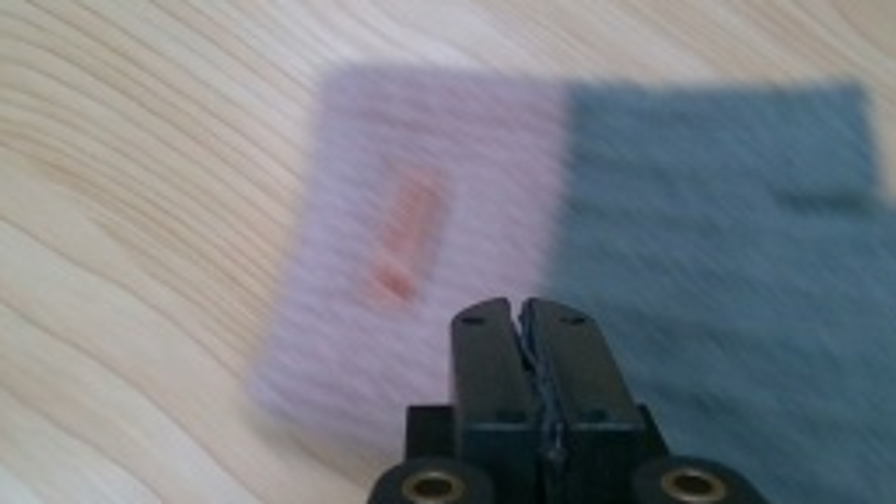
Any idea how wide the pink cloth is?
Approximately 5.4 centimetres.
What is the longest dimension of the pink cloth?
Probably 8.8 centimetres.
